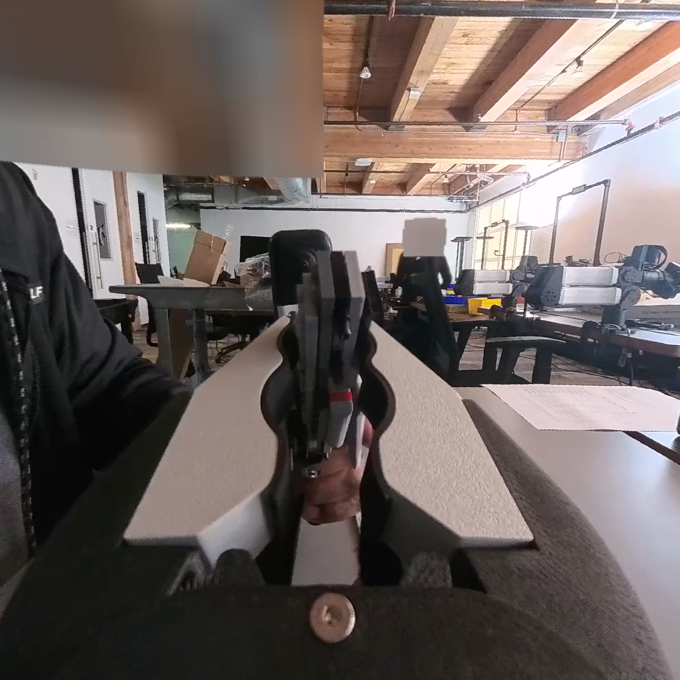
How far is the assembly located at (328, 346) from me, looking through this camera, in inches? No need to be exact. 5 inches
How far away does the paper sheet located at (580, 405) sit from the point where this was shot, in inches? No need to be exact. 23 inches
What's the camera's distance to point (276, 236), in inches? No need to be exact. 11 inches
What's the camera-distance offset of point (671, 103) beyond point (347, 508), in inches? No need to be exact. 165 inches
